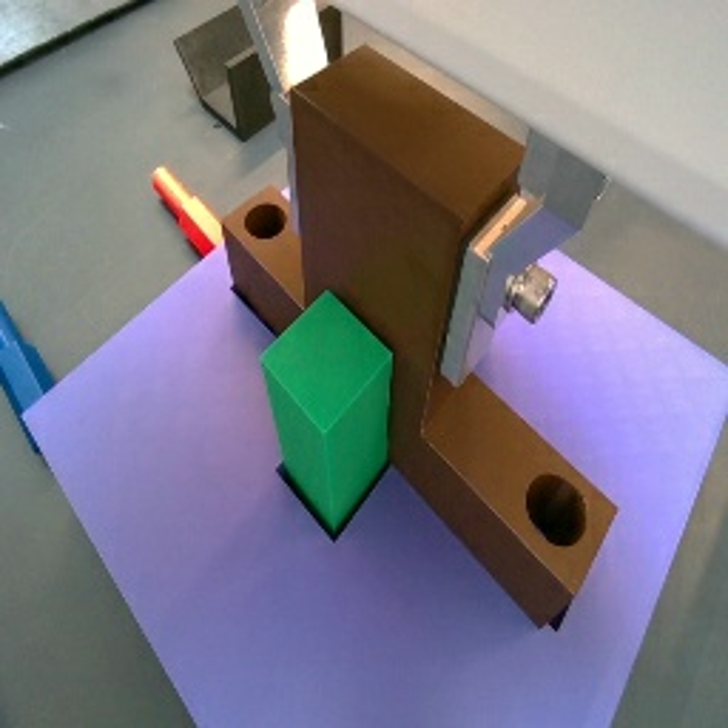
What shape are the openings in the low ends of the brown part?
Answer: Round
Tell which is farther away: the spot at x=240, y=382 or the point at x=336, y=399.
Answer: The spot at x=240, y=382
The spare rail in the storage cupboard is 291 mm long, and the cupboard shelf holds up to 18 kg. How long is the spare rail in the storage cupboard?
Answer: The spare rail is 291 mm long.
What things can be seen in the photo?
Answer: Brown part, green block, purple board, metal gripper, red and blue pieces, metal bracket
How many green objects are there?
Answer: One
